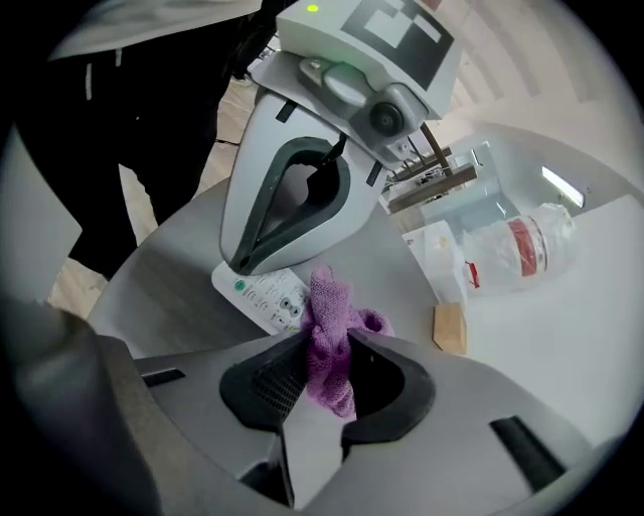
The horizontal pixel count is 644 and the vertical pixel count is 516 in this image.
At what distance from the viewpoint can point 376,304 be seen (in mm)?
223

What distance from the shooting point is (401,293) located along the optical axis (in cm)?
28.8

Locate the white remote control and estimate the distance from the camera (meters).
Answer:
(264,296), 0.122 meters

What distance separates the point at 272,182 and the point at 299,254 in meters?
0.052

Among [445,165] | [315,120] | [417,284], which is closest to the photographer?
[315,120]

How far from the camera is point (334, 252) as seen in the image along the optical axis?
0.191 meters

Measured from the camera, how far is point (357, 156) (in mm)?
99

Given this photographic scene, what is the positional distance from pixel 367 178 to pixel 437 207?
14.371 ft

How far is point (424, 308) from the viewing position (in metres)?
0.354

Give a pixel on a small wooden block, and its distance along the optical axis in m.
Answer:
(450, 328), 0.342 m

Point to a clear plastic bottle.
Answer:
(522, 243)

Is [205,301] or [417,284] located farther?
[417,284]

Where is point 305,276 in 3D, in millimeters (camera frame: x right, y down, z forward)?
(-23, 21, 155)

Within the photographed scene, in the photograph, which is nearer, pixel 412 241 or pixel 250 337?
pixel 250 337

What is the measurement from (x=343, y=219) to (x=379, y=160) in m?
0.055

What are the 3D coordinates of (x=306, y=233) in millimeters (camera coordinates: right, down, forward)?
(-15, -16, 103)

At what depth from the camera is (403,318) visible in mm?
268

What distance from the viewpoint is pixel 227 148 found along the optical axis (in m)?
0.894

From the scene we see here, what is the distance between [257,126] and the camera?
2.95 inches

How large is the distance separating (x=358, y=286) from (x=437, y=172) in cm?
185.8

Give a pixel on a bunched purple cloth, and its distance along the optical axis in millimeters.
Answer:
(330,313), 85 millimeters
